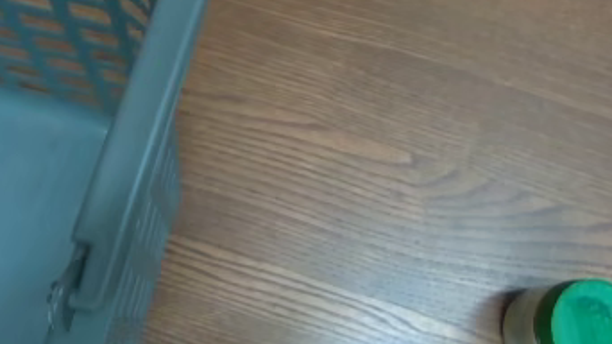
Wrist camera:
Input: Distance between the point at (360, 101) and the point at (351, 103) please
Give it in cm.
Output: 0.8 cm
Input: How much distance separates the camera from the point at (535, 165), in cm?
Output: 48.4 cm
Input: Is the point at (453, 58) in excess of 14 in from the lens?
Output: yes
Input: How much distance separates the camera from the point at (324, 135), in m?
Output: 0.481 m
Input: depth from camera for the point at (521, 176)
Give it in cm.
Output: 48.1 cm
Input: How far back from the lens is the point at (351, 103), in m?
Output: 0.490 m
